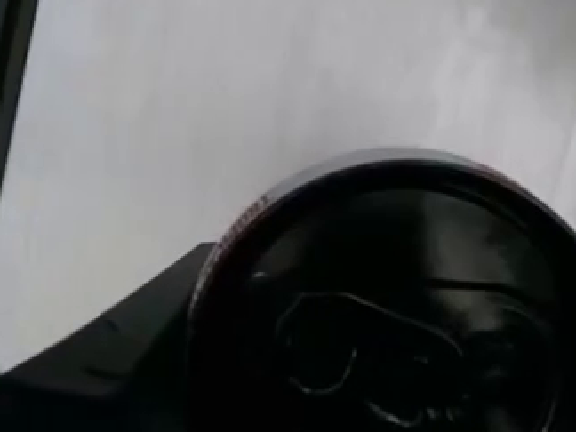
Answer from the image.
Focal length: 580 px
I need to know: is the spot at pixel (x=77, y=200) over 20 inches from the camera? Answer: No
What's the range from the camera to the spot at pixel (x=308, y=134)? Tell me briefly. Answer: Estimated at 10.6 inches.
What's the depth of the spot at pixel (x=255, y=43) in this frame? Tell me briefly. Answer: Roughly 10.5 inches from the viewpoint.
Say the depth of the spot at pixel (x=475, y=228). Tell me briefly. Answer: It's 3.1 inches away.
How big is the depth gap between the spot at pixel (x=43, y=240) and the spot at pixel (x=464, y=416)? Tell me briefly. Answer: About 8.6 inches further away.
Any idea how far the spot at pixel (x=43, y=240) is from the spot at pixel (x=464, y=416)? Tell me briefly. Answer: Estimated: 10.4 inches.
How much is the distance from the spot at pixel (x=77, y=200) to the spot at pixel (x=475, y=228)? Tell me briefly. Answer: My estimate is 9.8 inches.
